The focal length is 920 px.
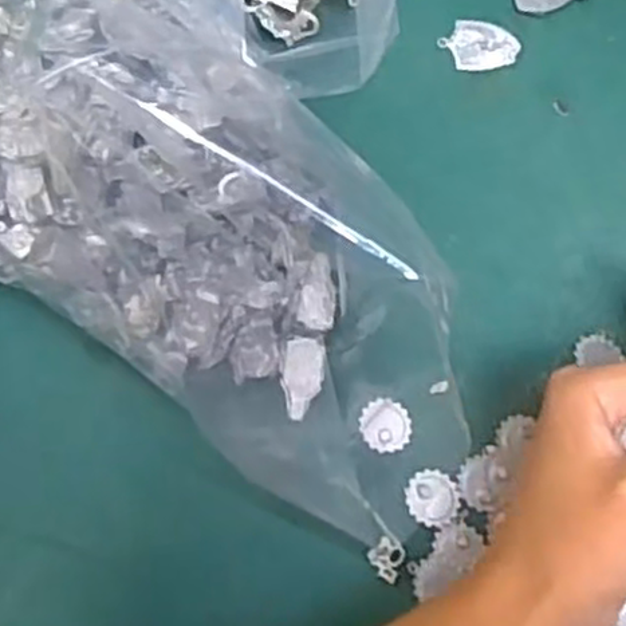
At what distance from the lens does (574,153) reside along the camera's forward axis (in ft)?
1.44

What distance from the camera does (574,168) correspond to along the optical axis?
1.430 ft

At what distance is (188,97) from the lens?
0.34 metres

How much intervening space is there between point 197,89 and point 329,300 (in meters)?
0.10

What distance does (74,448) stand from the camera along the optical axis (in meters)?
0.38

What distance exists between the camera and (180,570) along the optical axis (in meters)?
0.38

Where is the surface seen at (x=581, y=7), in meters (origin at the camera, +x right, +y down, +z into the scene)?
(0.129, -0.149, 0.448)

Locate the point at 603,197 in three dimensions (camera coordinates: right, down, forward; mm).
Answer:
(129, -55, 435)

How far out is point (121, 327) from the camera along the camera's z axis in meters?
0.34

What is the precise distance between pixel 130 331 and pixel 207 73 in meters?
0.10

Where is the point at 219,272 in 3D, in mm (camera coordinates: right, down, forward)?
(-36, -16, 351)

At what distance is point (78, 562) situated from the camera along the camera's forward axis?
373 millimetres

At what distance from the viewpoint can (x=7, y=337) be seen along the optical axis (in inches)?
14.82

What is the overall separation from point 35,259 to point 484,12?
0.834 ft

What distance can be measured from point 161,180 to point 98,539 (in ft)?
0.47

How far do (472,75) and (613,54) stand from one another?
0.07 meters

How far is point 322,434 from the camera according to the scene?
368mm
